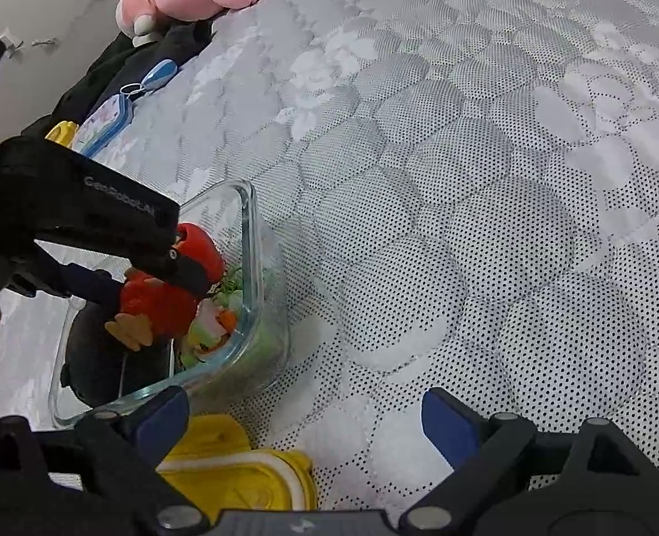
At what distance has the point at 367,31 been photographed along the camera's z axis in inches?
16.74

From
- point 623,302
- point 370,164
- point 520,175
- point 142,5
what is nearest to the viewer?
point 623,302

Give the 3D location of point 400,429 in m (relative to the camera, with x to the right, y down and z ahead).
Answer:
(0.032, 0.071, 0.178)

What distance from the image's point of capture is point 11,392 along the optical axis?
1.273 feet

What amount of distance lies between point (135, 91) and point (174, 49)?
11.1 cm

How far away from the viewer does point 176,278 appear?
22.0cm

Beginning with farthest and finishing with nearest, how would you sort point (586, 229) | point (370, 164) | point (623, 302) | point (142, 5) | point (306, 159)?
1. point (142, 5)
2. point (306, 159)
3. point (370, 164)
4. point (586, 229)
5. point (623, 302)

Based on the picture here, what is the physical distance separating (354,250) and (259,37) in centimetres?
51.7

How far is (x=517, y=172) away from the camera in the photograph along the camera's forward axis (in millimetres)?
227

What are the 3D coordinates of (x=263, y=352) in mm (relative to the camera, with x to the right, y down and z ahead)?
(-34, 44, 218)

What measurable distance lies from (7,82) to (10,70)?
0.051 metres

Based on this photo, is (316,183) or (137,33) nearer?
(316,183)

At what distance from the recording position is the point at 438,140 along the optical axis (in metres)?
0.273

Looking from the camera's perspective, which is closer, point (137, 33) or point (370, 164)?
point (370, 164)

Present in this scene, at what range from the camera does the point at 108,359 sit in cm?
23.7

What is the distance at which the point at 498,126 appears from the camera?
25.3 centimetres

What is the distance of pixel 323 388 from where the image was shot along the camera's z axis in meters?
0.212

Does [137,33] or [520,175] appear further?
[137,33]

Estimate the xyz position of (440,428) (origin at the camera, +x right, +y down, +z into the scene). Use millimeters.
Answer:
(34, 48, 119)

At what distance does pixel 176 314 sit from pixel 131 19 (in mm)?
1002

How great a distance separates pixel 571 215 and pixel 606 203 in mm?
21

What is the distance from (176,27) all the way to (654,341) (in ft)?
2.983

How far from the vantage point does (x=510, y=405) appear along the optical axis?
162mm
